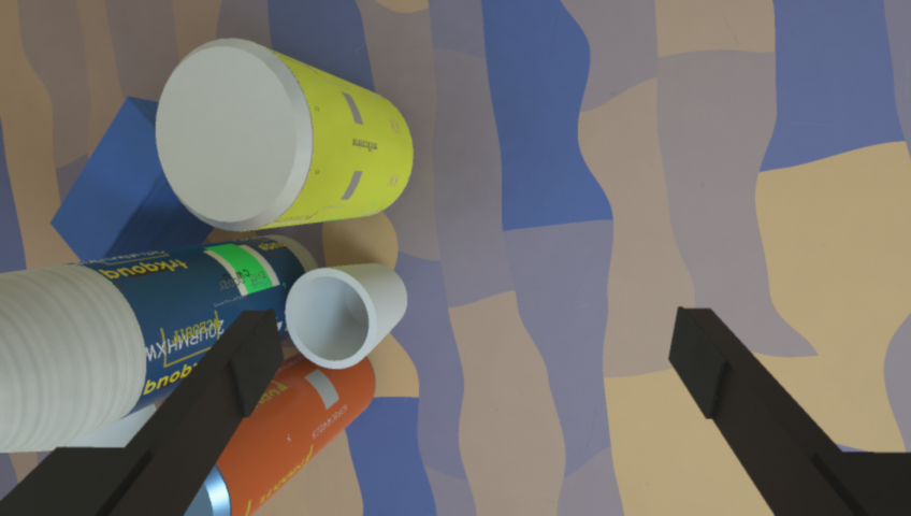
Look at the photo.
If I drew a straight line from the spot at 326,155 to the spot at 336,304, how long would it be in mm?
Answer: 124
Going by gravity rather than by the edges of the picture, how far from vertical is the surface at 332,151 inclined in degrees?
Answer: 0
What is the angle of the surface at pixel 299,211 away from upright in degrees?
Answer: 0
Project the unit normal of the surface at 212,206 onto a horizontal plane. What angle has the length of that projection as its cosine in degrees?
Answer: 90
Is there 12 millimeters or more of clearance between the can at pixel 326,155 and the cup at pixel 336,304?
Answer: yep
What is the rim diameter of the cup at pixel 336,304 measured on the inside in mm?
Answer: 45
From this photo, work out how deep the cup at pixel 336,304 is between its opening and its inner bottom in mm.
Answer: 47
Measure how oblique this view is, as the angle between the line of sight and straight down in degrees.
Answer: 19
